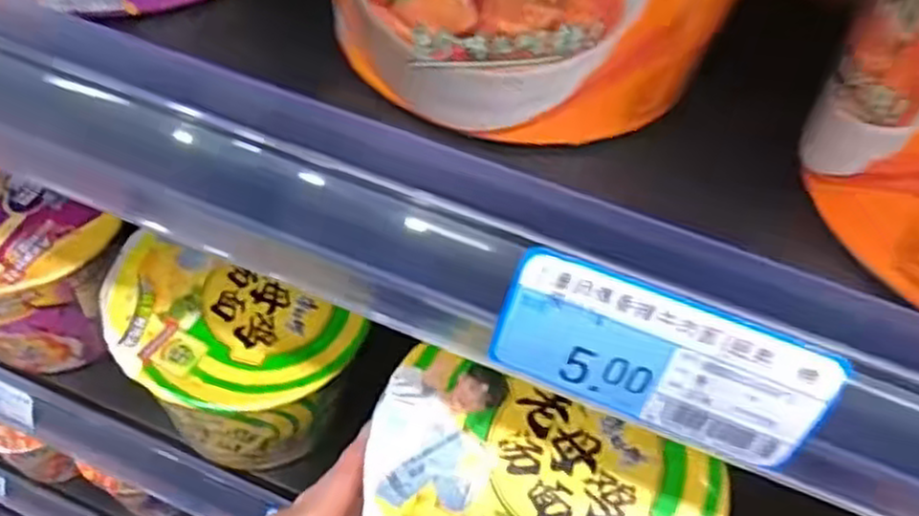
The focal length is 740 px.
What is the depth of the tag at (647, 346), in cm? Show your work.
Endpoints: (502, 305), (821, 420)
Real size ≈ 8.6 cm
Apparent size = sqrt((821 - 502)^2 + (420 - 305)^2) = 339 px
Depth = focal length * real size / apparent size = 740 * 8.6 / 339 = 18.8 cm
